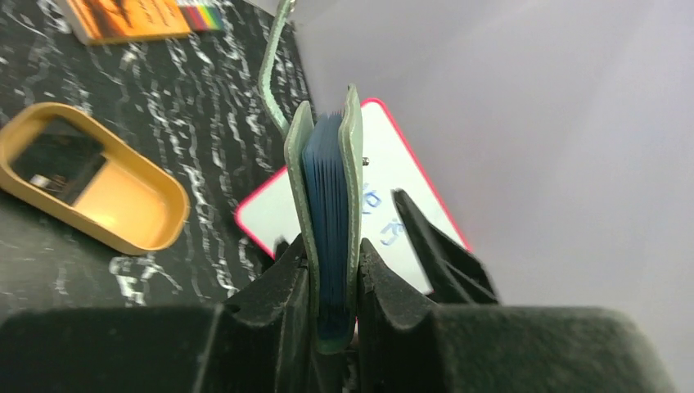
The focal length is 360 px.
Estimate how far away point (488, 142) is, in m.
0.720
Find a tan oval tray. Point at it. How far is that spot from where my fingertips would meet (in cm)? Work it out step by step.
Where the fingertips would meet: at (335, 242), depth ≈ 14.9 cm
Tan oval tray: at (128, 209), depth ≈ 43.1 cm
Forward = object depth − fingertip depth = 43.1 − 14.9 = 28.2 cm
Right of the fingertips ≈ -25.8 cm
Down from the fingertips ≈ -0.6 cm
Total distance = √(forward² + right² + down²) = √(28.2² + (-25.8)² + (-0.6)²) = 38.2 cm
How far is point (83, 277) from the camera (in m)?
0.376
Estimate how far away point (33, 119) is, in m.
0.353
